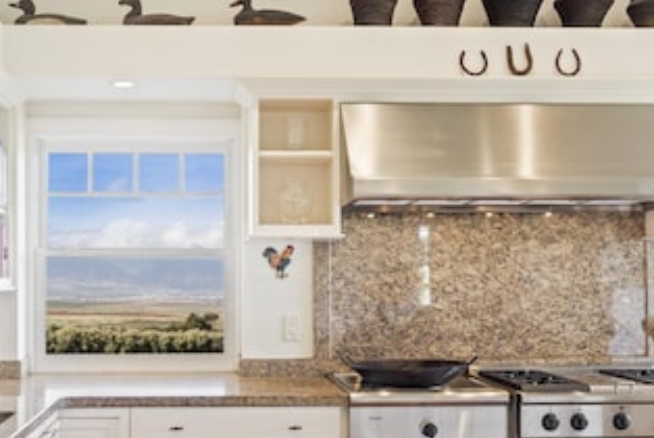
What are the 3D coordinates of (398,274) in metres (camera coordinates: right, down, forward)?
(0.32, 0.26, 4.19)

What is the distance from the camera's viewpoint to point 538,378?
3.83 metres

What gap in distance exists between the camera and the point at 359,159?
147 inches

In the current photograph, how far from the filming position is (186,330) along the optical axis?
4211 mm

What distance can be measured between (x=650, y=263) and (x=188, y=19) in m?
2.38

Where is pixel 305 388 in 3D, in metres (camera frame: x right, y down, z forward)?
(-0.09, 0.68, 3.61)

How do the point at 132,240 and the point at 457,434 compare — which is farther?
the point at 132,240

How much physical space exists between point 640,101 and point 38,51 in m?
2.57

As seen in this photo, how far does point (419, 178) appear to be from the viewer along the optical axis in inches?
146

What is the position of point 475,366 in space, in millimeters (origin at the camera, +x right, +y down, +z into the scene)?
(665, 665, 4138)

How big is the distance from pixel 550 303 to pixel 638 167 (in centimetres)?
76

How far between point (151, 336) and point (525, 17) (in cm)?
218

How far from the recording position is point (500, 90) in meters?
3.98

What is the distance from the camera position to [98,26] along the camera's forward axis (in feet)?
12.1

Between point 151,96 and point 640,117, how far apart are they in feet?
6.97

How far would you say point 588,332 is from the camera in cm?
429

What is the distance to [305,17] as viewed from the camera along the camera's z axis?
4.16 metres

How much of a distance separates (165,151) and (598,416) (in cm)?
222

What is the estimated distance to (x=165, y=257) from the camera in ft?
13.9
